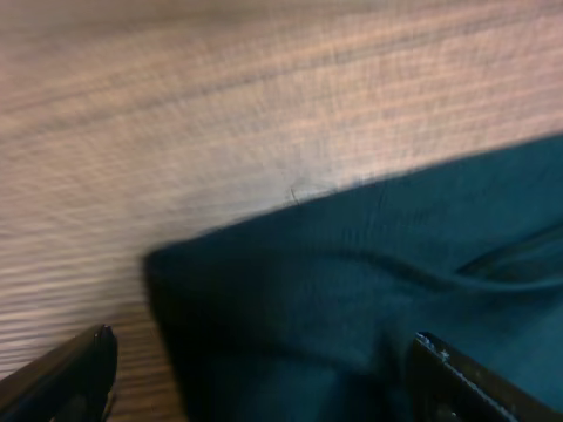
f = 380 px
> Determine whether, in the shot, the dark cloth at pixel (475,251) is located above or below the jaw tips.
The dark cloth at pixel (475,251) appears above the jaw tips in the shot.
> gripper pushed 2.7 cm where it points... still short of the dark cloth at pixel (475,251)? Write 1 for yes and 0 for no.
1
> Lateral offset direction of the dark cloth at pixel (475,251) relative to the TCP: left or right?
Right, no doubt.
